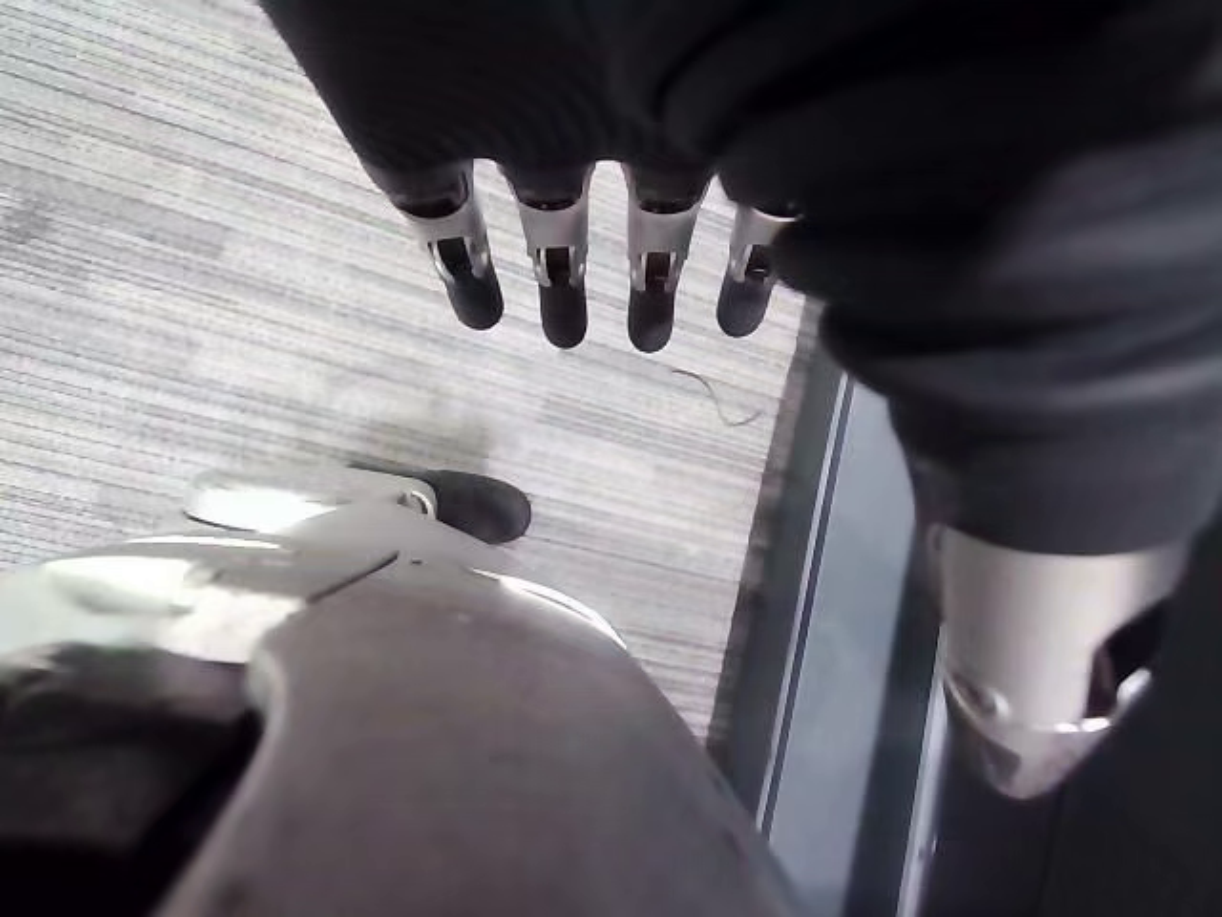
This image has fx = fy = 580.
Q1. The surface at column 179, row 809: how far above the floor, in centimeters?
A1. It's 51.4 centimeters up.

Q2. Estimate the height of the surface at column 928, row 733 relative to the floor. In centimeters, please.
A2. Its height is 15.6 centimeters.

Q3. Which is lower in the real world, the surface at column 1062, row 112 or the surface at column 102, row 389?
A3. The surface at column 102, row 389 is lower.

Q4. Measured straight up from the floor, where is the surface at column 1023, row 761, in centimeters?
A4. It's 52.3 centimeters up.

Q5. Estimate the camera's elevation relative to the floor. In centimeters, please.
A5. The camera is at 59.6 centimeters.

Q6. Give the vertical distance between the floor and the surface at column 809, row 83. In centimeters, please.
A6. It's 55.0 centimeters up.

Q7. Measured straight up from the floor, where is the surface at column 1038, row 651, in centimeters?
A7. Its height is 53.3 centimeters.

